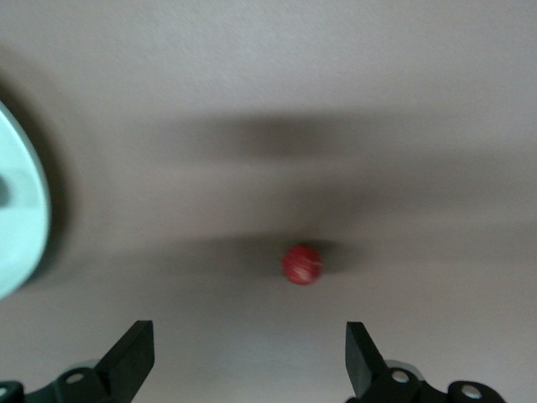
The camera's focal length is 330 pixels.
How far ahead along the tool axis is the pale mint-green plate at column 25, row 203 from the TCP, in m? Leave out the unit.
0.074
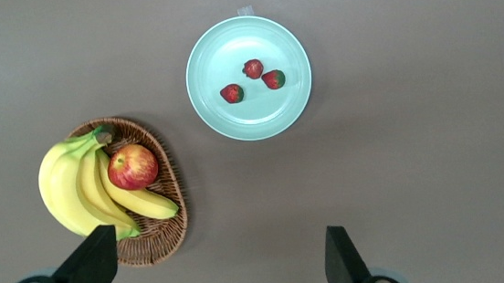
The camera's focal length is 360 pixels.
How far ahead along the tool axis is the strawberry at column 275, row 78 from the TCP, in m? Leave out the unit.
0.387
